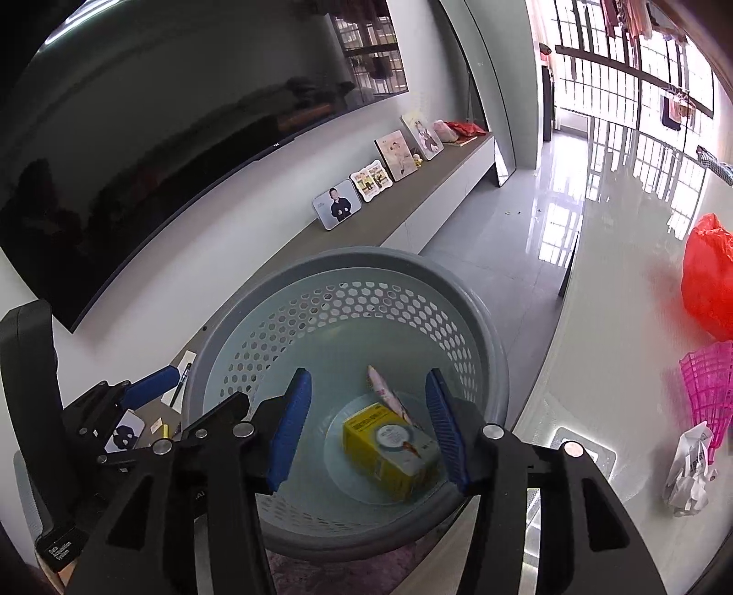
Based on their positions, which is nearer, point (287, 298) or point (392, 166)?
point (287, 298)

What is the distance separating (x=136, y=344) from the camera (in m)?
0.597

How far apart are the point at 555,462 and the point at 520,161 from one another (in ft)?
7.636

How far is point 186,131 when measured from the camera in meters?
0.448

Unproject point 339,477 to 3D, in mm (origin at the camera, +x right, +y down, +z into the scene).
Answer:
(-33, 195, 289)

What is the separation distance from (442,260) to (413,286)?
1073 millimetres

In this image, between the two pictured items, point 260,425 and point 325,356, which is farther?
point 325,356

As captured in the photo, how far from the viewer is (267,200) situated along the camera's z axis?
0.794 meters

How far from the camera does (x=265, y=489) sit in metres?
0.062

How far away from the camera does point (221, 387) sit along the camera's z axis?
9.66 inches

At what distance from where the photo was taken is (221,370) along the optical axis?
249mm

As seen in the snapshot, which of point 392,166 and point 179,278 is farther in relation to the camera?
point 392,166

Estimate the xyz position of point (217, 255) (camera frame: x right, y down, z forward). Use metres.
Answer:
(-0.440, -0.165, 0.735)

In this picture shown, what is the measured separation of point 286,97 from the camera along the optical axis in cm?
59.5

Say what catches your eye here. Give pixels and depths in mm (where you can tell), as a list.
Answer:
- yellow box (385,449)
- red plastic bag (710,284)
- television (138,160)
- wrapper (385,391)
- basket (220,339): 250 mm
- white table (619,321)

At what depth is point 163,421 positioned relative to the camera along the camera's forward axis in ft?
1.862

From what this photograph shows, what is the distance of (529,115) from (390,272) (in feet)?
6.872

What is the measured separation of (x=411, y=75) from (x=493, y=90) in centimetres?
75.0
